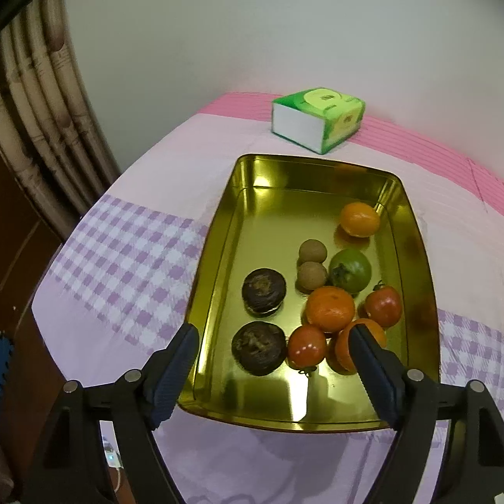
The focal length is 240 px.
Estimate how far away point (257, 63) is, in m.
0.387
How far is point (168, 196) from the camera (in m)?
0.268
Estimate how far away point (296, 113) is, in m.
0.286
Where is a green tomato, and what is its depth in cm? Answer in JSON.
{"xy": [349, 268], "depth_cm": 18.6}
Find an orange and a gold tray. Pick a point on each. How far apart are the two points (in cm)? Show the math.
Orange: pixel (329, 308), depth ≈ 16.8 cm
Gold tray: pixel (278, 202), depth ≈ 25.9 cm
Offset across the image ≈ 10.7 cm
Depth offset = 25.9 − 16.8 = 9.1 cm
Straight-line distance = √(offset across the image² + depth offset²) = √(10.7² + 9.1²) = 14.0 cm
